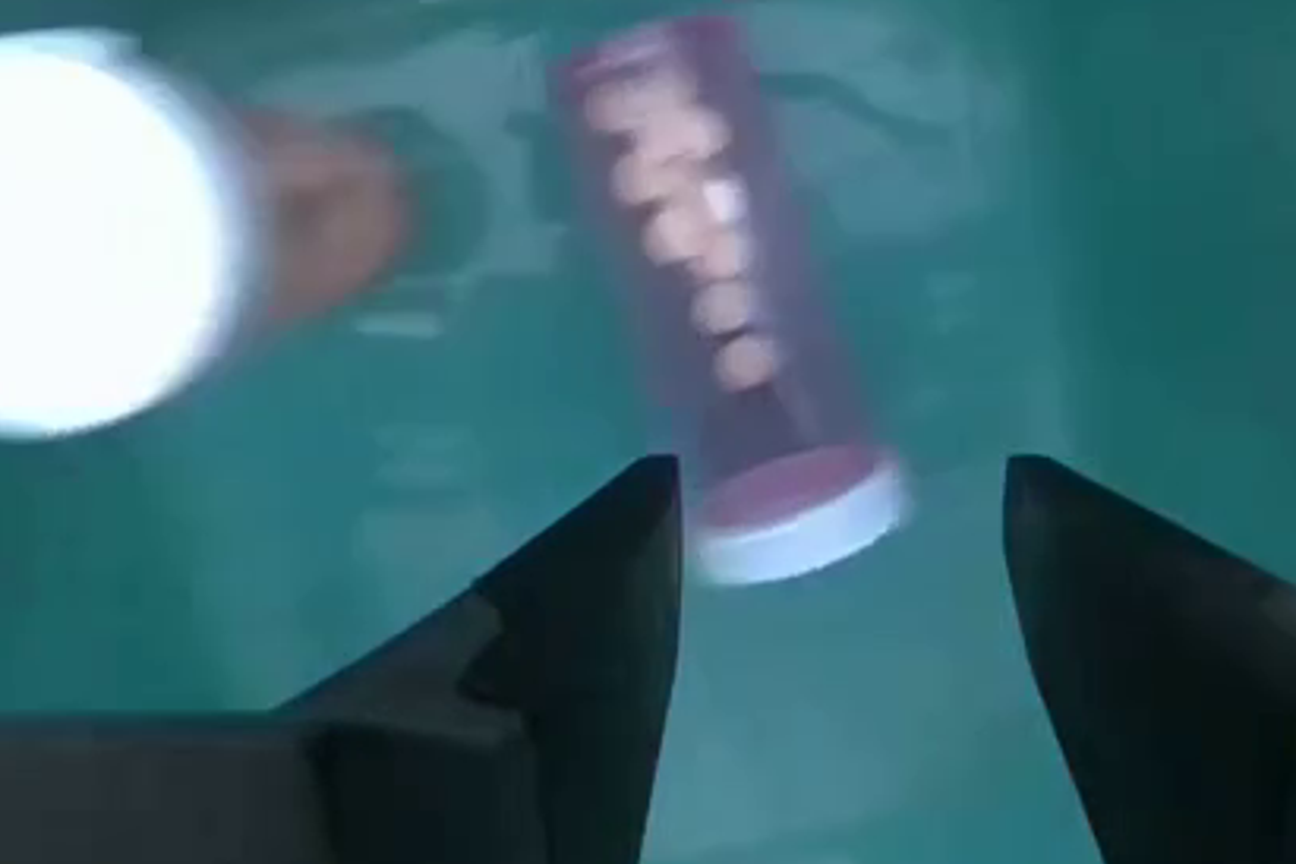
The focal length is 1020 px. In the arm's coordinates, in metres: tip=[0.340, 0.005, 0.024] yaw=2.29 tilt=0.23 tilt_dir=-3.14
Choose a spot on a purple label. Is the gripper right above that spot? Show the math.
Purple label: at (720, 320)
Going straight down, the gripper lands at: (794, 426)
Gap right in the picture ≈ -0.011 m
Gap up in the picture ≈ 0.016 m
Picture right, in the arm's axes = (cos(yaw), sin(yaw)) = (cos(2.29), sin(2.29)) = (-0.659, 0.752)
Picture up, in the arm's axes = (-sin(yaw), cos(yaw)) = (-0.752, -0.659)
Move = gap right * picture right + gap up * picture up = -0.011 * (-0.659, 0.752) + 0.016 * (-0.752, -0.659) = (-0.005, -0.019) m
New position = tip + move = (0.340, 0.005) + (-0.005, -0.019) = (0.335, -0.014) m
Length of the move = sqrt((-0.005)^2 + (-0.019)^2) = 0.01965 m
Lined up (within 0.02 m)? 0.01965 < 0.02, so yes
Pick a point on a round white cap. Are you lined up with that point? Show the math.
Round white cap: at (17, 234)
Going straight down, the gripper lands at: (794, 426)
Gap right in the picture ≈ -0.064 m
Gap up in the picture ≈ 0.033 m
Picture right, in the arm's axes = (cos(yaw), sin(yaw)) = (cos(2.29), sin(2.29)) = (-0.659, 0.752)
Picture up, in the arm's axes = (-sin(yaw), cos(yaw)) = (-0.752, -0.659)
Move = gap right * picture right + gap up * picture up = -0.064 * (-0.659, 0.752) + 0.033 * (-0.752, -0.659) = (0.017, -0.070) m
New position = tip + move = (0.340, 0.005) + (0.017, -0.070) = (0.357, -0.065) m
Length of the move = sqrt(0.017^2 + (-0.070)^2) = 0.072 m
Lined up (within 0.02 m)? 0.072 >= 0.02, so no
